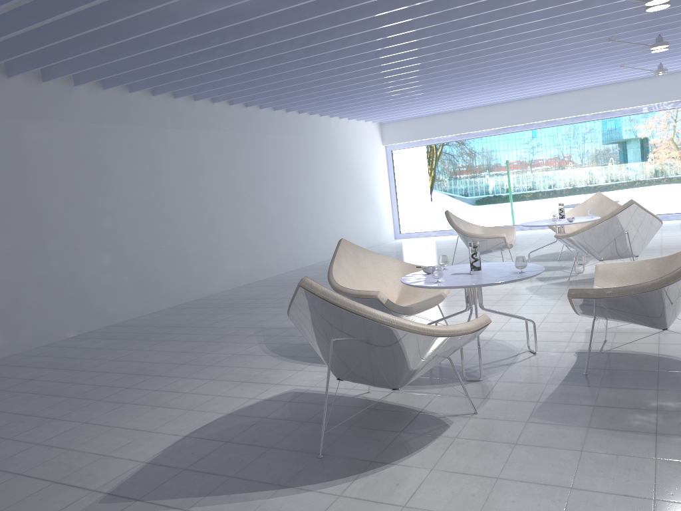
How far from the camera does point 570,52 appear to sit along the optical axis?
722cm

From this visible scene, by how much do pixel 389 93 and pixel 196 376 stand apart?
6.10 m

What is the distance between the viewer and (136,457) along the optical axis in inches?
105

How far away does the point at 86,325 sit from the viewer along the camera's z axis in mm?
5921

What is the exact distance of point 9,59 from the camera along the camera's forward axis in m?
4.76

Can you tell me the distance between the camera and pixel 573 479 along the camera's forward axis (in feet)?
6.75

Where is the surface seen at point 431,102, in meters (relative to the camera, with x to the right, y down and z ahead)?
(1.59, -2.66, 10.28)

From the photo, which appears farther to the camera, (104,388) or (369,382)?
(104,388)

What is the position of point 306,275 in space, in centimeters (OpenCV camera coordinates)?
(-49, 28, 843)

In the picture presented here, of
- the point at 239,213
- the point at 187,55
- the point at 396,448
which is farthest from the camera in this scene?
the point at 239,213

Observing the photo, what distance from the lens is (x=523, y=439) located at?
2411 millimetres

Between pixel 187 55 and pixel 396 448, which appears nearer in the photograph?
pixel 396 448

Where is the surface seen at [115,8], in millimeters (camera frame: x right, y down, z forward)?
(-1570, -1719, 4114)

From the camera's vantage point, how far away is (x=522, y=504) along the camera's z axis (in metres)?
1.94

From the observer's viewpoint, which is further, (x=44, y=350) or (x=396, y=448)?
(x=44, y=350)

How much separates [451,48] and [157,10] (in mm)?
3111

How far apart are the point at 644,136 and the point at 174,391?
36.5 ft

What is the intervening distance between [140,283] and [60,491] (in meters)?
4.32

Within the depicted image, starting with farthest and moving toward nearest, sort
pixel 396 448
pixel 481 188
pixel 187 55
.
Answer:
pixel 481 188
pixel 187 55
pixel 396 448

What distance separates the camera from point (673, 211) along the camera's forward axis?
38.0 ft

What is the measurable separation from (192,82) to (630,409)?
18.2ft

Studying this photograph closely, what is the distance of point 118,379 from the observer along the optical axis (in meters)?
4.02

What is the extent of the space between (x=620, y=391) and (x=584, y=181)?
34.1ft
